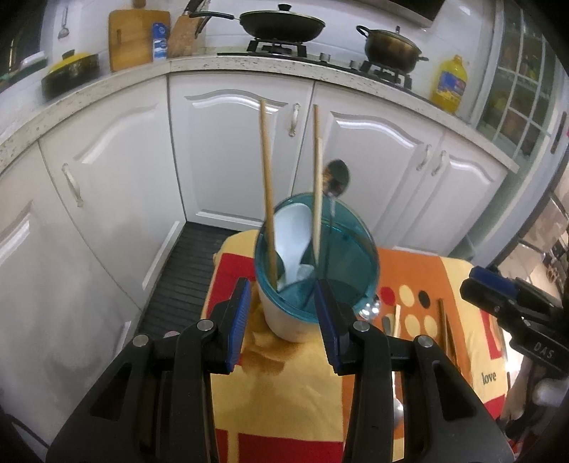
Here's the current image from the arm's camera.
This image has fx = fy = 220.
Query: How long would the white ladle at column 293, row 220 be if I held it up to a ruler?
Result: Looks like 8.4 centimetres.
Query: Estimate how far from the lens the white ladle at column 293, row 220 is.
Result: Roughly 21.8 centimetres.
